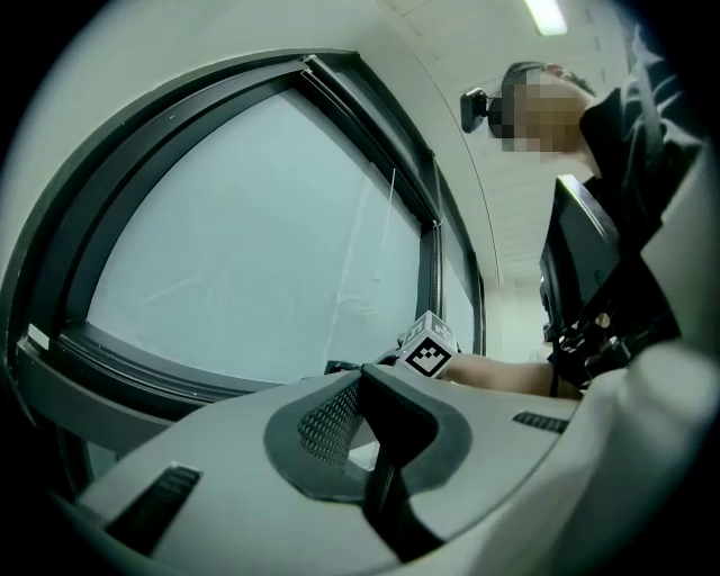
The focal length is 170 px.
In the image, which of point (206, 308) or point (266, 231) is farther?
point (266, 231)

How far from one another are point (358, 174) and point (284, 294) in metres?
0.449

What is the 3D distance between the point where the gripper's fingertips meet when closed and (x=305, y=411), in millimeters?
59

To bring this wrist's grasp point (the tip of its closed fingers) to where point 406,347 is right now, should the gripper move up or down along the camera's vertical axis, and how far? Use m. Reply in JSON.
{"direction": "down", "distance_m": 0.038}

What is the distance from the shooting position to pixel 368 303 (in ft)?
1.483

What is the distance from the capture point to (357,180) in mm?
481

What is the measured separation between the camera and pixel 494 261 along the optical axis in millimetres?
2301

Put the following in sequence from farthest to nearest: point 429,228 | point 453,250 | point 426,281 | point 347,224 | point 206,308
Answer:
point 453,250, point 429,228, point 426,281, point 347,224, point 206,308

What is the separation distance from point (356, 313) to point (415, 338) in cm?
19.6

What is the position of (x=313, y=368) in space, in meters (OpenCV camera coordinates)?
(-0.095, 0.157, 0.306)

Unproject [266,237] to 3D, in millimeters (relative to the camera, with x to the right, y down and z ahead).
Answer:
(-168, -88, 268)

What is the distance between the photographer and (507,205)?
1.564 meters

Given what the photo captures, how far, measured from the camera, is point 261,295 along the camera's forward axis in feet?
0.831

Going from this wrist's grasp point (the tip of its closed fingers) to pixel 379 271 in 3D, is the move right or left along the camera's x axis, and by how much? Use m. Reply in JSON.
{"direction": "right", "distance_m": 0.045}

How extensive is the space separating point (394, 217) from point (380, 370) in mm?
630

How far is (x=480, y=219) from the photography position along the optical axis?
67.91 inches

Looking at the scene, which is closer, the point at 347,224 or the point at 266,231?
the point at 266,231

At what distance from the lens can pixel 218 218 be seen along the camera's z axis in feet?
0.683

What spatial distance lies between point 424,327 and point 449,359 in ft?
0.199

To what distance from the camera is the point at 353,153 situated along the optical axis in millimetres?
487

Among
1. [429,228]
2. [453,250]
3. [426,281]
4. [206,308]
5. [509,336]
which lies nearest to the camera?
[206,308]

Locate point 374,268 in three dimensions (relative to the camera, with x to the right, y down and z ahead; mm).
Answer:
(35, -58, 488)

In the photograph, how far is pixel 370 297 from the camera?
0.461m

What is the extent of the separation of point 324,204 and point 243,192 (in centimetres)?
18.5

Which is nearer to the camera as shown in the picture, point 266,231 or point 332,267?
point 266,231

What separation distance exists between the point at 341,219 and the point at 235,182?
0.823ft

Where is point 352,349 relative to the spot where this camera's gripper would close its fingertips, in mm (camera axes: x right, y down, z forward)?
(-30, 93, 281)
